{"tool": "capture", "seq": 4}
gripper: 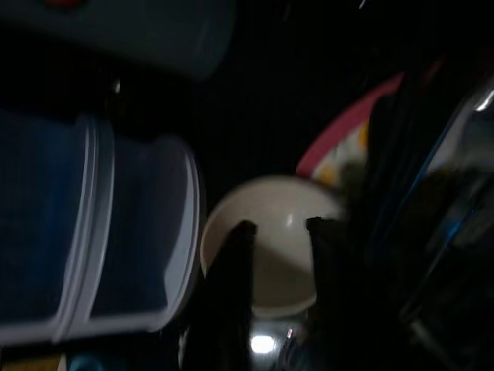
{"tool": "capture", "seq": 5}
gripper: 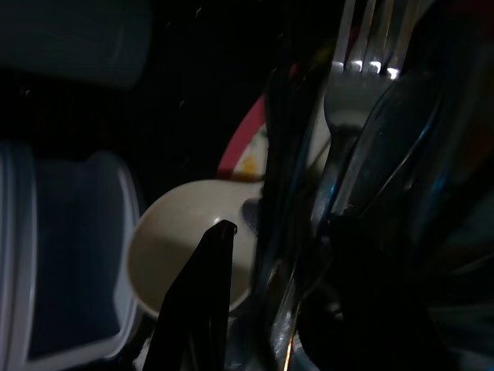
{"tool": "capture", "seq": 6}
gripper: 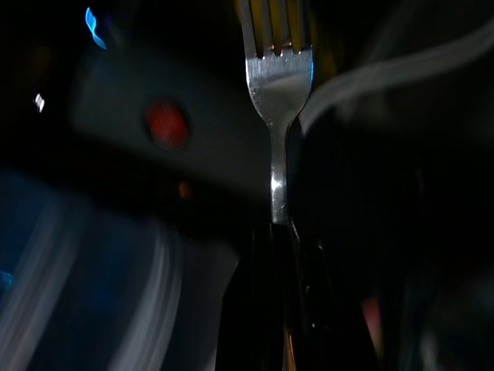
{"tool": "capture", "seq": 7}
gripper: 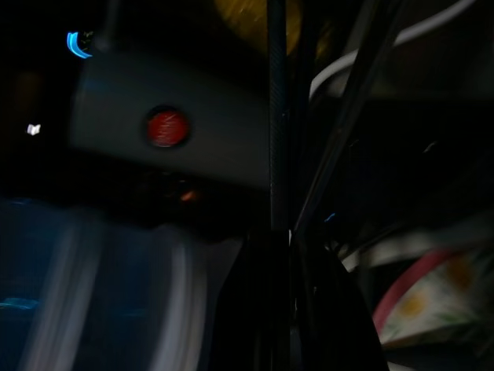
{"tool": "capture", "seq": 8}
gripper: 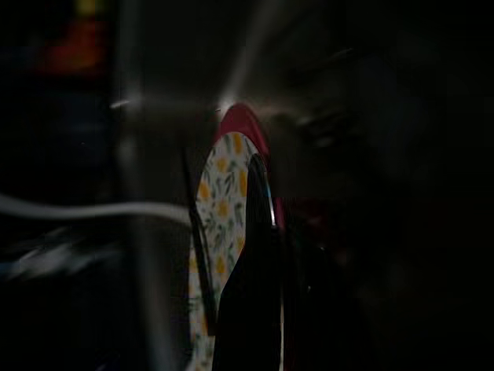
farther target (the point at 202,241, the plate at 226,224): the point at 202,241
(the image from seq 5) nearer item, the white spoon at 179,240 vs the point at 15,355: the white spoon at 179,240
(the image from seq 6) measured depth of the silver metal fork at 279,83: 121 mm
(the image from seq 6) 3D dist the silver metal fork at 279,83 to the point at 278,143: 23 mm
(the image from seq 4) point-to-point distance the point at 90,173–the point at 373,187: 224 mm
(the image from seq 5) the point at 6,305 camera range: 221 mm
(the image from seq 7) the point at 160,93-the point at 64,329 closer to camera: the point at 64,329
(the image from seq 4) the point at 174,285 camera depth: 311 mm
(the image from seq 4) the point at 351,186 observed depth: 169 mm
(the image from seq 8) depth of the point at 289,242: 90 mm
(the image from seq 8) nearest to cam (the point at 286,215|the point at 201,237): the point at 286,215
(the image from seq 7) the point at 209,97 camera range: 313 mm
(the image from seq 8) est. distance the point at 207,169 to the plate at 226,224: 44 mm
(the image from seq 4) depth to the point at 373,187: 117 mm
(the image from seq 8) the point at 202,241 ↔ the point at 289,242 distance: 147 mm
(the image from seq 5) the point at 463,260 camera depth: 98 mm
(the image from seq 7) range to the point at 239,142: 334 mm
